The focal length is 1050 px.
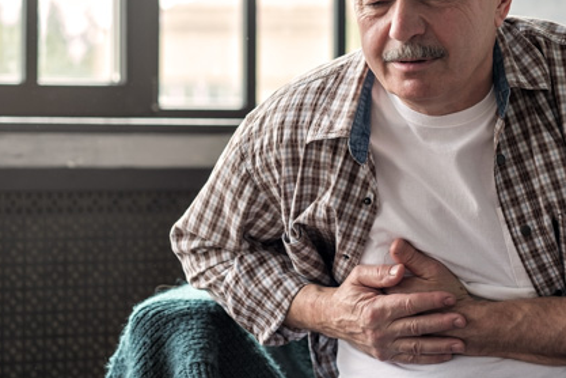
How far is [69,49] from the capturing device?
3.03 m

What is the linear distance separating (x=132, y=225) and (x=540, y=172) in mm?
1603

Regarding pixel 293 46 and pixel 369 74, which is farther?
pixel 293 46

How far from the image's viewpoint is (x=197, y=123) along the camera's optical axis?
3.01 meters

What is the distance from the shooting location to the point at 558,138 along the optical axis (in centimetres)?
151

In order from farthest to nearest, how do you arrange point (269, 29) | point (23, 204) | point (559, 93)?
1. point (269, 29)
2. point (23, 204)
3. point (559, 93)

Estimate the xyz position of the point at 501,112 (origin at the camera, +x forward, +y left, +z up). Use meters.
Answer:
(1.53, -0.32, 0.11)

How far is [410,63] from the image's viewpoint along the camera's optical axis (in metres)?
1.48

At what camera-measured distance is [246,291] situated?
65.1 inches

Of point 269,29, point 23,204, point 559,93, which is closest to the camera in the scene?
point 559,93

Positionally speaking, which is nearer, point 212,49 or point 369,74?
point 369,74

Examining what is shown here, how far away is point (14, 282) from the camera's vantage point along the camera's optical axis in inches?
110

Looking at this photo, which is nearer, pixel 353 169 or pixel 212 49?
pixel 353 169

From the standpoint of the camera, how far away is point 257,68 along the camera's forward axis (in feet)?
10.7

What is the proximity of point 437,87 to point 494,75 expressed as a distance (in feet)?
0.44

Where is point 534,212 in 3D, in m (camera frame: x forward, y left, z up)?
(1.51, -0.36, -0.03)

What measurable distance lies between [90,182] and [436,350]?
1541 mm

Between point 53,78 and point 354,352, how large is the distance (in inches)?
66.2

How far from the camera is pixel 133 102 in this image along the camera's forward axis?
3056 mm

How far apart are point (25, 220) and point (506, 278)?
63.0 inches

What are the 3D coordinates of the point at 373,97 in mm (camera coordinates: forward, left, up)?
(1635, -142, 143)

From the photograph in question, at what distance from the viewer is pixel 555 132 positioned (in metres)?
1.52

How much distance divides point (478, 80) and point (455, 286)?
1.01ft
